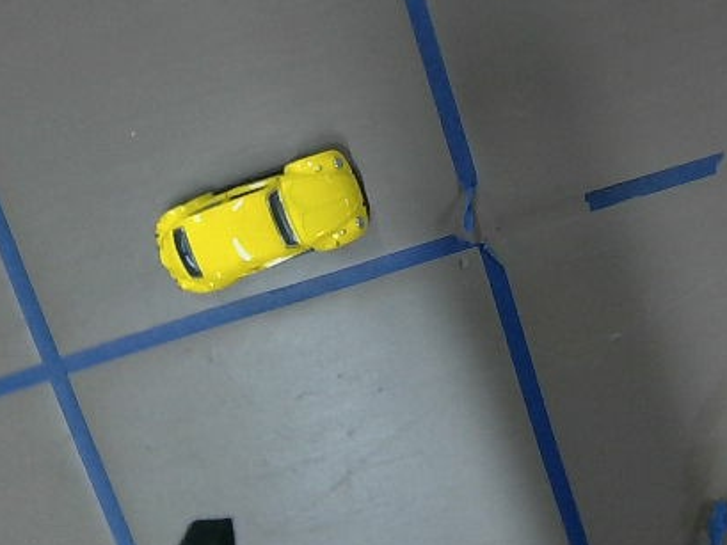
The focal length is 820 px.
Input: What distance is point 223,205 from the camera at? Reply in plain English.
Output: That's 40.2 cm.
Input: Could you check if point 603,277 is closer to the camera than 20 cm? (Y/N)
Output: N
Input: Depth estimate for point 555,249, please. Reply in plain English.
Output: Roughly 43.0 cm.
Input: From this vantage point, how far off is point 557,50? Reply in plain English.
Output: I'd estimate 40.8 cm.
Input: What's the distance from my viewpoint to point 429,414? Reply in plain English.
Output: Roughly 45.4 cm from the viewpoint.
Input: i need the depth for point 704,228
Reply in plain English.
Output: About 42.3 cm from the camera.
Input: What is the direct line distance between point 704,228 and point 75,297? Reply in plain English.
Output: roughly 33.6 cm
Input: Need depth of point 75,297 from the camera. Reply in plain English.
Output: The depth is 45.2 cm.
